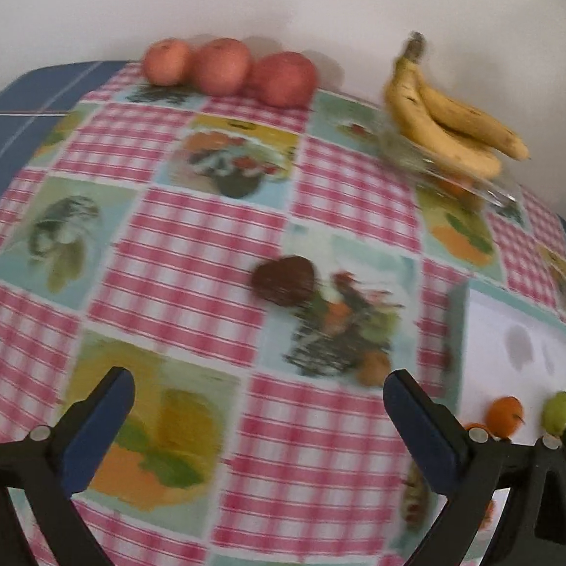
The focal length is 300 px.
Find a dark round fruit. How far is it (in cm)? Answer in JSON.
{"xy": [285, 279], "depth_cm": 19.2}
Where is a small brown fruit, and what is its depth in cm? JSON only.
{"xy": [373, 367], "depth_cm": 19.7}
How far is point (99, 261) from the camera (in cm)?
20.8
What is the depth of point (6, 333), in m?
0.171
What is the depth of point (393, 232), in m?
0.245
